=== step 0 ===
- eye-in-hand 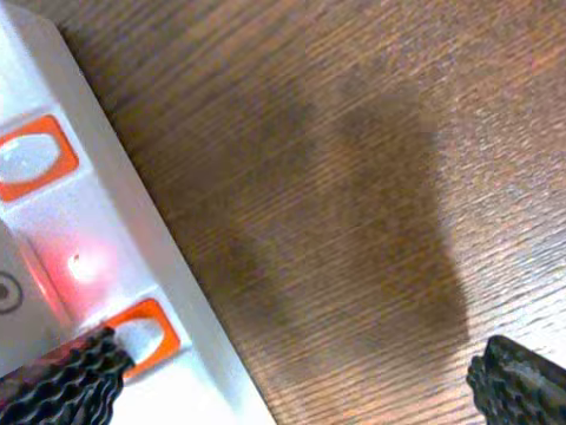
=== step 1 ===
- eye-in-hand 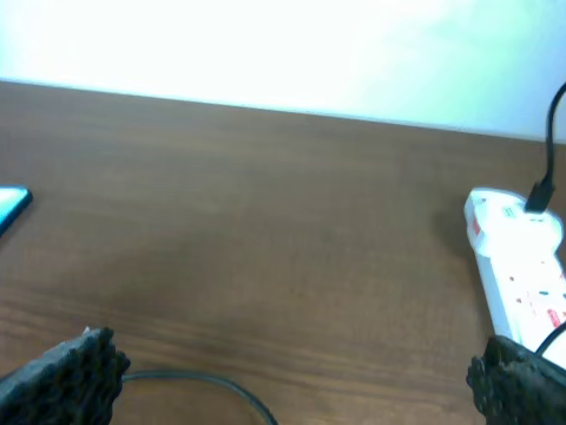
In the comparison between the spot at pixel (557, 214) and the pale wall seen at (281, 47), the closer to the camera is the spot at pixel (557, 214).
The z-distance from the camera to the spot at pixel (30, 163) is 46.0 centimeters.
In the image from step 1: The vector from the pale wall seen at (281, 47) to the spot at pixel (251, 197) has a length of 24.6 centimeters.
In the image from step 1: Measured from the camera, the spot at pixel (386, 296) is 32.0 centimeters away.
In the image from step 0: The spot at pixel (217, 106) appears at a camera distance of 11.3 centimeters.
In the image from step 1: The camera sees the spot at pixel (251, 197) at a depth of 42.0 centimeters.
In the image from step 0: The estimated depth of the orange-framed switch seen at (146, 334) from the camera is 10.2 centimeters.
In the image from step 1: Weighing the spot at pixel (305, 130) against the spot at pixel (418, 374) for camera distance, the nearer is the spot at pixel (418, 374).
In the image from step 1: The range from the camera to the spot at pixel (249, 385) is 26.1 centimeters.
